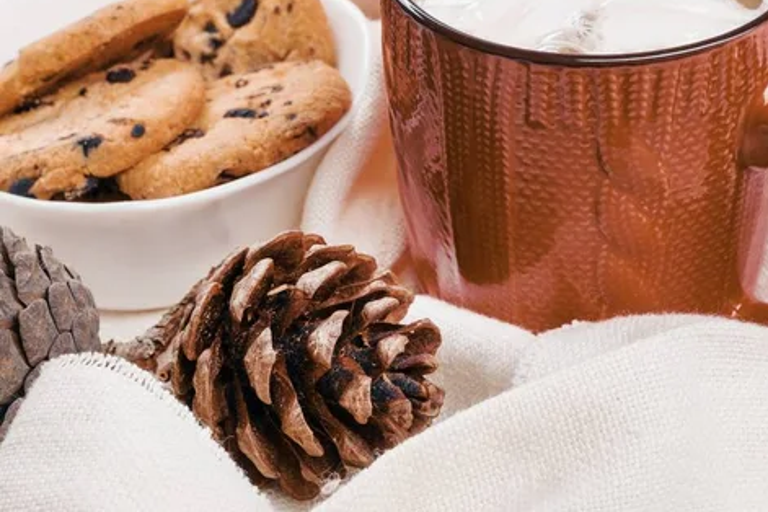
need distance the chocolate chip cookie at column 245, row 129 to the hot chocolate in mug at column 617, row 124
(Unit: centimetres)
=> 10.2
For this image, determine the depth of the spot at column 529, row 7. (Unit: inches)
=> 19.4
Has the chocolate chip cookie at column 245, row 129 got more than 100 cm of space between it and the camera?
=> no
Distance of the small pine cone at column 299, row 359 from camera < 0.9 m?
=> yes
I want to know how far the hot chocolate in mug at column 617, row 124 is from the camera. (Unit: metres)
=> 0.481
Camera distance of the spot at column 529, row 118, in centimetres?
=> 48.4
